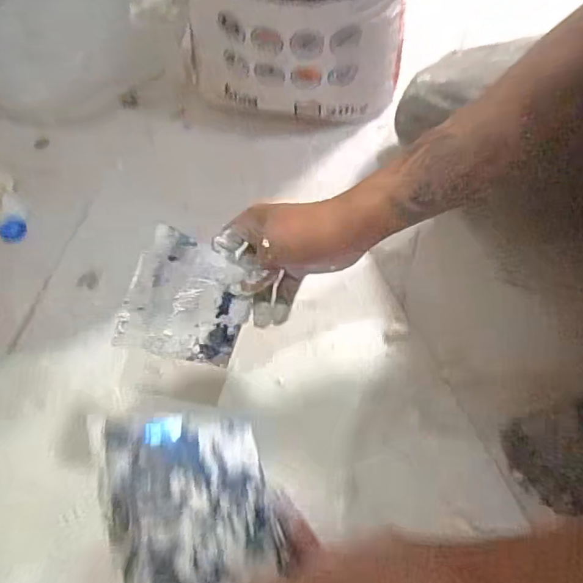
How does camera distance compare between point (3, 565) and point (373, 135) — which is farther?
point (373, 135)

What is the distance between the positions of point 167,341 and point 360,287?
0.227 meters

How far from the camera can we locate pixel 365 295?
532 mm

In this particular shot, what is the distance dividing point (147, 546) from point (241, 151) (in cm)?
48.4

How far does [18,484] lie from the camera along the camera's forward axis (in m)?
0.456

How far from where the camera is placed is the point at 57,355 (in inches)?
20.68

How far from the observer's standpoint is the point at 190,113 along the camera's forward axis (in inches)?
26.09

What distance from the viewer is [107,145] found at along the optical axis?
25.69 inches

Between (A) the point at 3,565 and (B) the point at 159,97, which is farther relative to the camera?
(B) the point at 159,97

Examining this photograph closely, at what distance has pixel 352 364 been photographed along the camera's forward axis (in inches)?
19.66

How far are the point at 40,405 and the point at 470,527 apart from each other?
0.433m

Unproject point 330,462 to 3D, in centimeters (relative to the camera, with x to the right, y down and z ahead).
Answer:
(3.7, 16.1, 46.2)

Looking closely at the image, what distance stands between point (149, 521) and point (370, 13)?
0.492 meters

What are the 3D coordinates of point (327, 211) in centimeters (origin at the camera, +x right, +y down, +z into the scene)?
(2.6, -5.8, 35.8)

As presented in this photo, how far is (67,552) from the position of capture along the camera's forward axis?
43.2cm

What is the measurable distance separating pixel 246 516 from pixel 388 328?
270mm

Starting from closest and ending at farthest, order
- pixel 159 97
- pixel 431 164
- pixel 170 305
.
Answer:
pixel 431 164 → pixel 170 305 → pixel 159 97

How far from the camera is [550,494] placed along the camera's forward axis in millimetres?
446

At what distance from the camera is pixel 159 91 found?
667 mm

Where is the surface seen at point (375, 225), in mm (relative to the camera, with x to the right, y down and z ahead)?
(61, -48, 356)

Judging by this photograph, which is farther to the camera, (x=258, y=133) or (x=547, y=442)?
(x=258, y=133)

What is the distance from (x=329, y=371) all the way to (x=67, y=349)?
281mm

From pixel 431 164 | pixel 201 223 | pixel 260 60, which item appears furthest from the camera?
pixel 201 223
